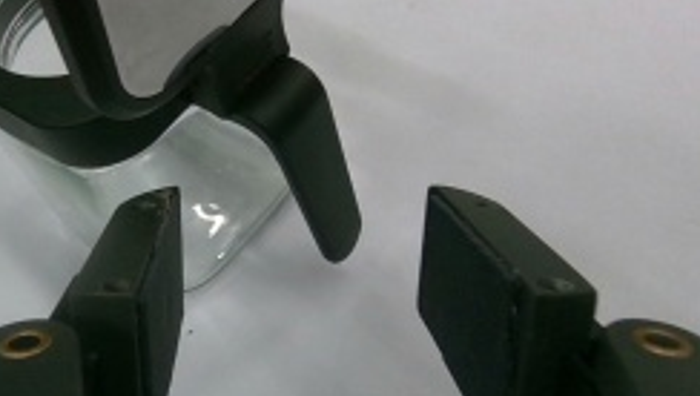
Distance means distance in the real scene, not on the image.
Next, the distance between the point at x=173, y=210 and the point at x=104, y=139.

39 millimetres

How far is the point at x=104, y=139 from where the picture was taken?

125 millimetres

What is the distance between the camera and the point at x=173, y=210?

97 millimetres

